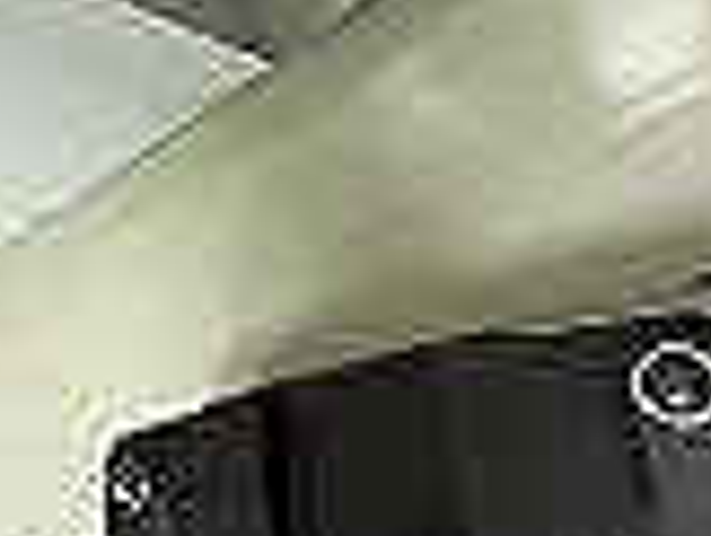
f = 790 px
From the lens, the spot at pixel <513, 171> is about 36.5 in away.
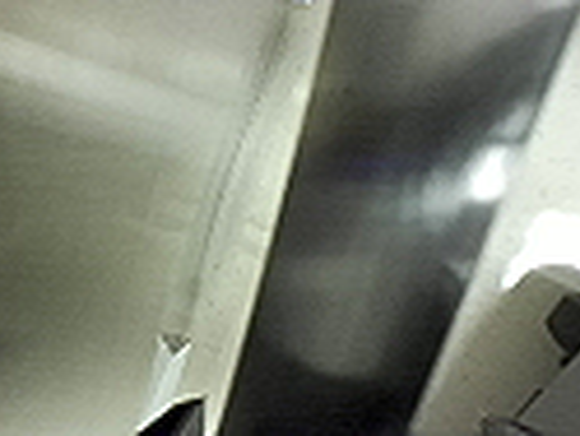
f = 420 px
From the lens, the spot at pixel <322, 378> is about 6.0 in away.
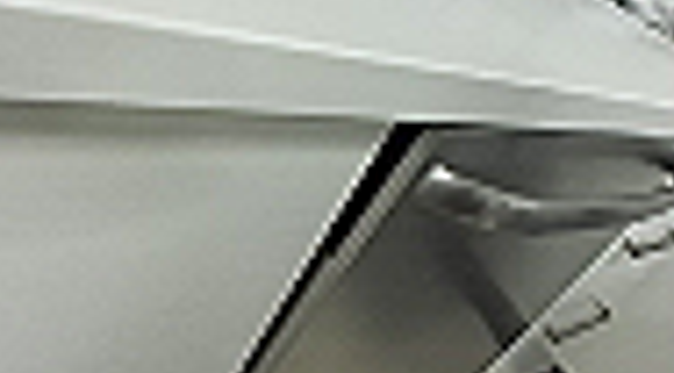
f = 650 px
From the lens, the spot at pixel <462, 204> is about 19.3 in away.
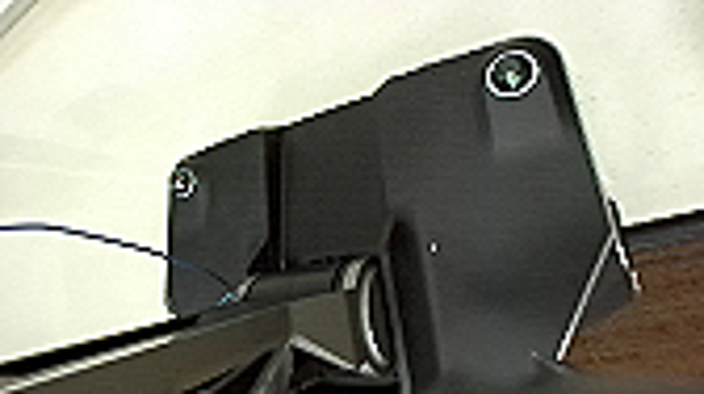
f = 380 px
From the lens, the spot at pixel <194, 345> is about 8.3 in away.
